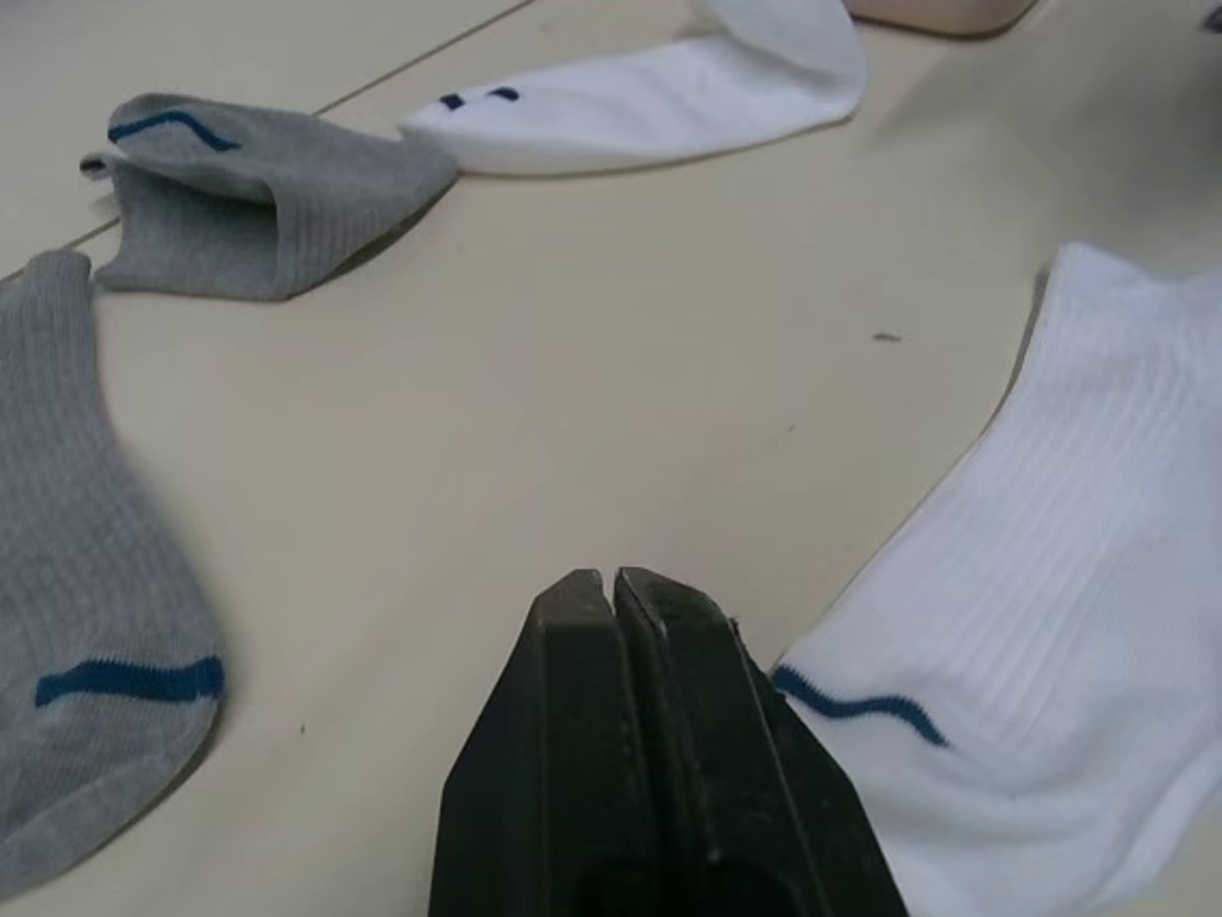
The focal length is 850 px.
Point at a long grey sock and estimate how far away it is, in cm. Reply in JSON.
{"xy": [245, 202], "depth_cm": 26.8}
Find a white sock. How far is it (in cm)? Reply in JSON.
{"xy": [784, 69], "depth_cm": 31.9}
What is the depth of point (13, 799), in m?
0.15
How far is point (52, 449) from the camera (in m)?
0.22
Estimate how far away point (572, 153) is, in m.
0.29
